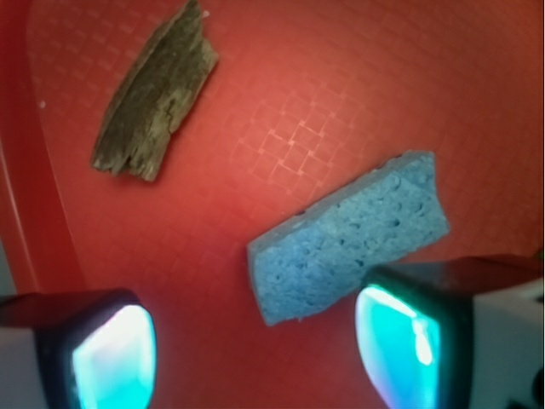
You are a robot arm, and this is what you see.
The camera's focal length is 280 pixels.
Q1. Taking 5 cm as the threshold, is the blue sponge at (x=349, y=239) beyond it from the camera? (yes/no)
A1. yes

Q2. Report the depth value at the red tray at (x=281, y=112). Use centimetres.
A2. The camera is 10.8 cm from the red tray at (x=281, y=112).

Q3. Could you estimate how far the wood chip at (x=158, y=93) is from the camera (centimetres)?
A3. Approximately 9.5 cm.

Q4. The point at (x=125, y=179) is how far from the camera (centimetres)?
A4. The depth is 10.8 cm.

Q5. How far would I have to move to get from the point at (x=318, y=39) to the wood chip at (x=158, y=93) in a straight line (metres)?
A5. Roughly 0.065 m.

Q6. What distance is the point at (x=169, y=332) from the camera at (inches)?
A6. I'd say 4.3 in.

